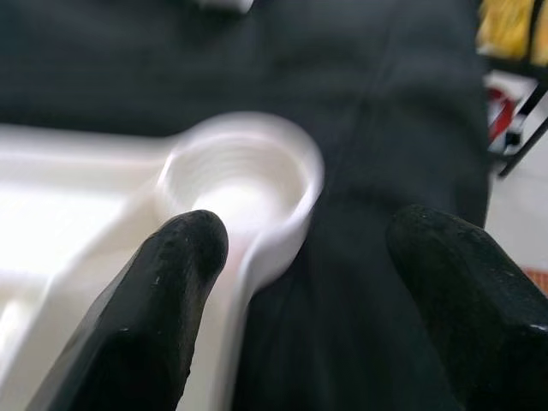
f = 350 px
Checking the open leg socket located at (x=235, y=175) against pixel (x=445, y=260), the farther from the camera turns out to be the open leg socket located at (x=235, y=175).
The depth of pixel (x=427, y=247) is eight centimetres.
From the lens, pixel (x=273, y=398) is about eleven centimetres away.
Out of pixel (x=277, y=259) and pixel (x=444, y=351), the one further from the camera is pixel (x=277, y=259).
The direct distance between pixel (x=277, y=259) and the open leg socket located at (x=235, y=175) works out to five centimetres.
